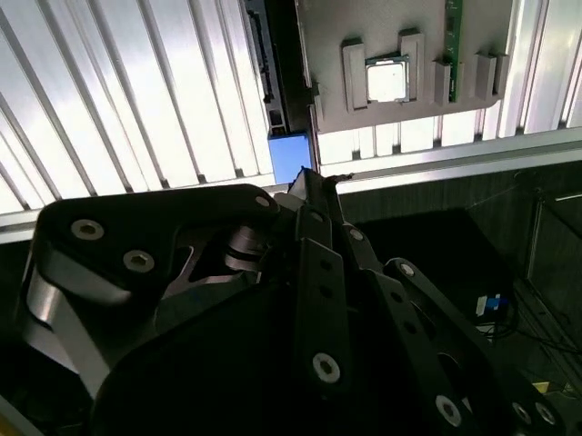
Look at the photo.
depth from camera for the square processor chip seen at 386,81
Tell me briefly. Looks like 12.0 inches.
What's the distance from my viewpoint to point 492,169? Answer in a sentence. That's 14.3 inches.
Now determine: point 515,260 or point 211,114, which is farther from the camera? Tell me briefly. Point 515,260, I'd say.
What's the range from the camera to point 285,228? Tell me briefly. 4.6 inches.
Depth of point 389,216 from the viewer? Answer in a sentence. I'd estimate 53.3 inches.
